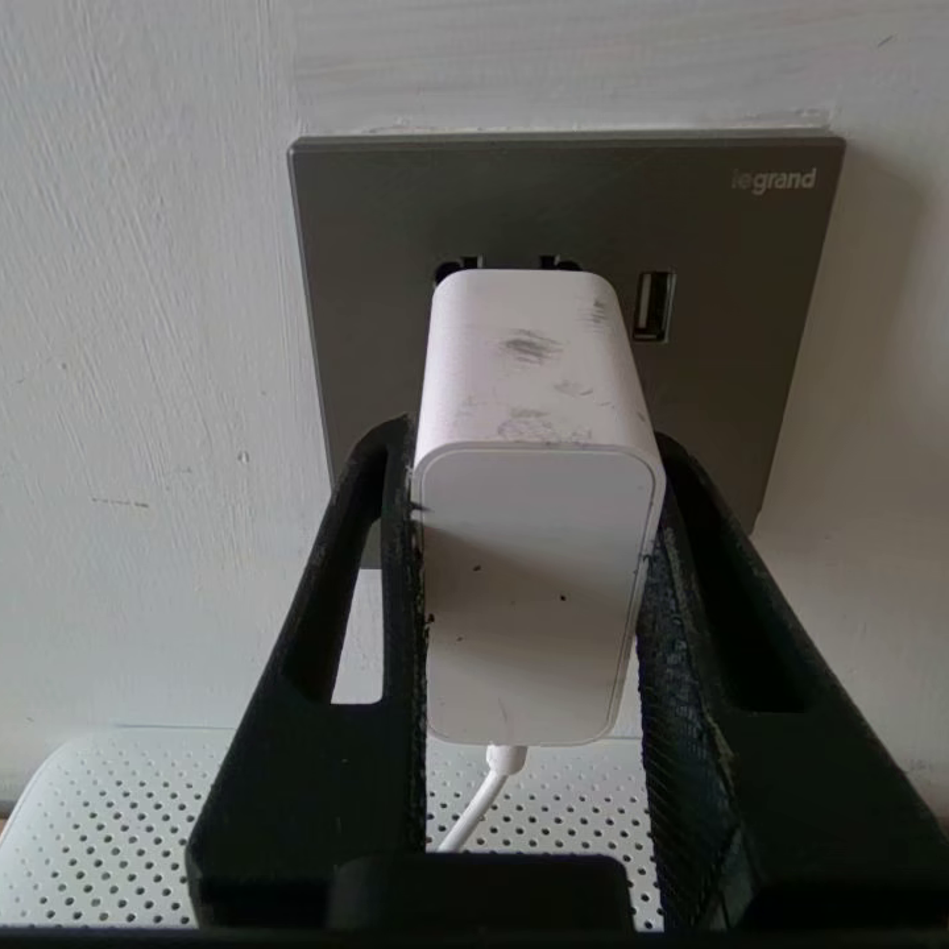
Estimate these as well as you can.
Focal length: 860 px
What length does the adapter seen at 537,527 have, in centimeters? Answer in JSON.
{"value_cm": 7.1}
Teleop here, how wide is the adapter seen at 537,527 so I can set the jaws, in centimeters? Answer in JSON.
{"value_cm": 2.9}
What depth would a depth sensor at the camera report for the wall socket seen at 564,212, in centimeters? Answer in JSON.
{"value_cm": 12.9}
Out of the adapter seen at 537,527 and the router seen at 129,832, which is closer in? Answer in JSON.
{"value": "adapter"}
